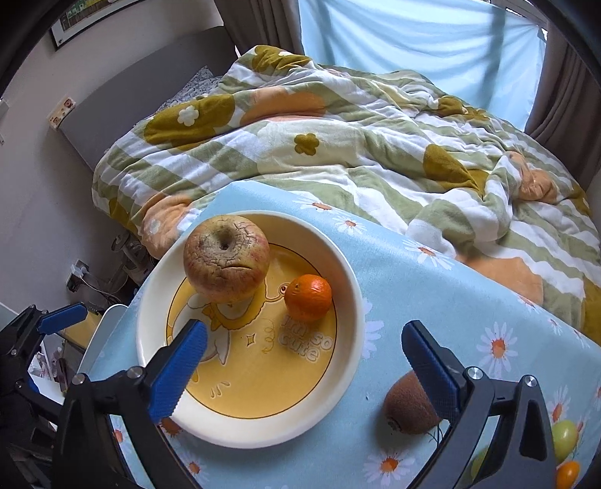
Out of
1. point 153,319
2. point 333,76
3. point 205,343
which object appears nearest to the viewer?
point 205,343

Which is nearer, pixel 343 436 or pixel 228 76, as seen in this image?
pixel 343 436

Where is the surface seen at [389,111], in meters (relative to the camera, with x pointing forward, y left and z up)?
(0.592, -0.265, 0.405)

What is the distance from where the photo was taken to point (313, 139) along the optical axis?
548 millimetres

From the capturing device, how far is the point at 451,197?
1.191ft

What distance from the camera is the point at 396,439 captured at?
12.2cm

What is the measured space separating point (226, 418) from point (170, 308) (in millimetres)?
118

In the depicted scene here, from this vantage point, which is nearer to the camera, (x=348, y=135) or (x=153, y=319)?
(x=153, y=319)

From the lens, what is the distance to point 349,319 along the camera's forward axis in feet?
0.51

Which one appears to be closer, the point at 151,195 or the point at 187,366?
the point at 187,366

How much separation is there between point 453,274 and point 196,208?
554mm

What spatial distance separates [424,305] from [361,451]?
0.437 ft

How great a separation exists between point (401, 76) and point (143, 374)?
1.16m

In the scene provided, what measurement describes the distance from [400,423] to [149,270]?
120.2cm

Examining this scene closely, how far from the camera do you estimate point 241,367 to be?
16.7cm

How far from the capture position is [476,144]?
0.53 metres

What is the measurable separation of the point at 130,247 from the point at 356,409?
1.19 m

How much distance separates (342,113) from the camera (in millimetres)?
636

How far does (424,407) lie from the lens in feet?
0.35

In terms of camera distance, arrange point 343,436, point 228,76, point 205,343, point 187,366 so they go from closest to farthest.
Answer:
point 187,366
point 205,343
point 343,436
point 228,76

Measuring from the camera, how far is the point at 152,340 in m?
0.17

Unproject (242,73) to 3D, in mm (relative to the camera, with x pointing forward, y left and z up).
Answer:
(726, 229, 679)

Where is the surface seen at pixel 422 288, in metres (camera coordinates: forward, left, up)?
(0.185, -0.108, -0.038)
